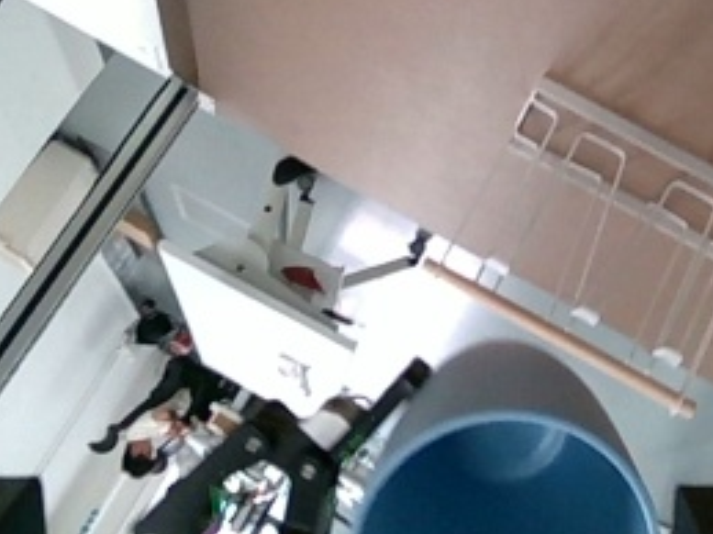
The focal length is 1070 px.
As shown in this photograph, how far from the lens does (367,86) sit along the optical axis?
1058mm

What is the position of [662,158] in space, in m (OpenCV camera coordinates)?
(0.249, -0.088, 0.849)

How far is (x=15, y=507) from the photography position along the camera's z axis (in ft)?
0.490

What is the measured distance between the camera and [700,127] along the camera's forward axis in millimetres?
803

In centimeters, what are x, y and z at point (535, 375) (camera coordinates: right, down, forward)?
(4.8, 2.8, 28.9)

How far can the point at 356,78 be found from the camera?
41.33 inches

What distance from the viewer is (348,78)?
1.062 metres

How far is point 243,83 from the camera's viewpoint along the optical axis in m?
1.232

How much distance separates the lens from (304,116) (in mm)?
1222

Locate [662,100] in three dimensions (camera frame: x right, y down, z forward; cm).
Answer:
(23.5, -12.7, 79.5)

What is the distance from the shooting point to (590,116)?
85.2cm

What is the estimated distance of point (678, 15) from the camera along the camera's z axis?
2.265 feet
